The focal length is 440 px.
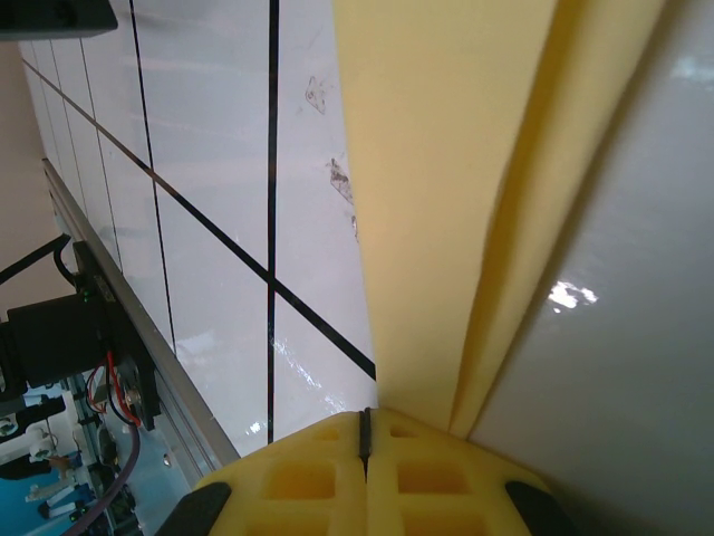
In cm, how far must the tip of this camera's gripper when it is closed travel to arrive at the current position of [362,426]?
1.4

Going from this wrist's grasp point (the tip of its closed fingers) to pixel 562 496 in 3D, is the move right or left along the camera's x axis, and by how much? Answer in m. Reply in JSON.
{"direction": "right", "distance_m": 0.028}

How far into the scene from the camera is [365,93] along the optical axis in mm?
71

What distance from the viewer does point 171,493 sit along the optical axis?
348 millimetres

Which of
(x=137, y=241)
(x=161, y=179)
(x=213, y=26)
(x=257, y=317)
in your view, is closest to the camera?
(x=213, y=26)

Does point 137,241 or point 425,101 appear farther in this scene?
point 137,241

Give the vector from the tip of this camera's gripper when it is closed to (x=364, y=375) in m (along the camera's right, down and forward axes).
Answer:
(0.000, -0.012, 0.003)

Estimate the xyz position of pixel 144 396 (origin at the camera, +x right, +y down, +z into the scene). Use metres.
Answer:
(-0.144, 0.084, 0.297)

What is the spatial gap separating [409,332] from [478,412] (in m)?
0.017

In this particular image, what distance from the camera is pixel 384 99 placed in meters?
0.068

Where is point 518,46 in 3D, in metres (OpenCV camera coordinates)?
(0.019, -0.026, 0.050)

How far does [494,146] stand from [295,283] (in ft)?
0.218

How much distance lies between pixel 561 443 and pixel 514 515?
0.013 m

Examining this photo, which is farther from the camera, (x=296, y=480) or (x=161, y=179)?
(x=161, y=179)

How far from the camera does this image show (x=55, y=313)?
1.068 feet

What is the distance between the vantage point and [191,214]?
0.159 m

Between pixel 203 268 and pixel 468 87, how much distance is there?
0.425 feet

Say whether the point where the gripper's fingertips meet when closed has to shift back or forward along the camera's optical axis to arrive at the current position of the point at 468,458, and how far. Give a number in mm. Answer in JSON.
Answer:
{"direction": "back", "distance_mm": 24}

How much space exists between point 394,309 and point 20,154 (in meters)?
0.614

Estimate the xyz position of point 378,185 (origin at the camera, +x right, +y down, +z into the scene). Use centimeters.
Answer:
(0.4, -1.5, 7.4)

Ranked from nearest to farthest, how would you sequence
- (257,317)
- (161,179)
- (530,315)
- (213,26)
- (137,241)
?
(530,315), (213,26), (257,317), (161,179), (137,241)

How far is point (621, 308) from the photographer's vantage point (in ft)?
0.166

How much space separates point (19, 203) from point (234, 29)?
590 millimetres

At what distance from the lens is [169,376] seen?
25.6 centimetres

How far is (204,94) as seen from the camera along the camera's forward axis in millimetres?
125

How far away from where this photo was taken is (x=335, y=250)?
93mm

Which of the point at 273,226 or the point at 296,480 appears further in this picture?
the point at 273,226
